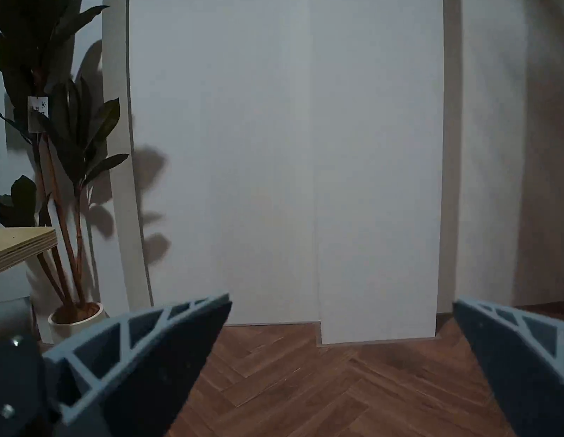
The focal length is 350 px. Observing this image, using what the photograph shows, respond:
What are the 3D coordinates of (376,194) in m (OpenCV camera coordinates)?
(0.354, -0.089, 1.283)

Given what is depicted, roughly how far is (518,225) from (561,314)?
19.33 inches

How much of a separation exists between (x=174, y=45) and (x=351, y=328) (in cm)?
140.2

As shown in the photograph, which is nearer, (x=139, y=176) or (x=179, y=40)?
(x=179, y=40)

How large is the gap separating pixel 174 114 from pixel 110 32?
16.06 inches

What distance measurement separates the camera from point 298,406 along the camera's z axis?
43.08 inches

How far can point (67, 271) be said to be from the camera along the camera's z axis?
141.9 cm

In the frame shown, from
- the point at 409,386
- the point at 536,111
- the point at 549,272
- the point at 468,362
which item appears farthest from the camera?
the point at 549,272

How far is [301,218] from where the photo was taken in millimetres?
1530

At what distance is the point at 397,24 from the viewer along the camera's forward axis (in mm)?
1148

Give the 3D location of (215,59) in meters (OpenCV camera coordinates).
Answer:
(-0.293, -0.661, 1.429)

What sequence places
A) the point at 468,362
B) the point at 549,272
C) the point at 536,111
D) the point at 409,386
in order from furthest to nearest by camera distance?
the point at 549,272
the point at 536,111
the point at 468,362
the point at 409,386

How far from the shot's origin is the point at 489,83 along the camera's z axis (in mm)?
1331

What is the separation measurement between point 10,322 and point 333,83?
1.687m

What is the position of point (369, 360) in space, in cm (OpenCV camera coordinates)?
(32.5, 55.3, 128.6)

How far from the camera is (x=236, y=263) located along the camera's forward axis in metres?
1.605

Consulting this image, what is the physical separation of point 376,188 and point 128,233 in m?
1.044

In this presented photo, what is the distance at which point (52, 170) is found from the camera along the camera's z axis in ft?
4.160

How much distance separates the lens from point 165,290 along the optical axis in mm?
1671

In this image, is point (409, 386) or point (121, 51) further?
point (121, 51)

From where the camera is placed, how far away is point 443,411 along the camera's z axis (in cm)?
97.2

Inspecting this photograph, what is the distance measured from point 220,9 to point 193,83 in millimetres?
328
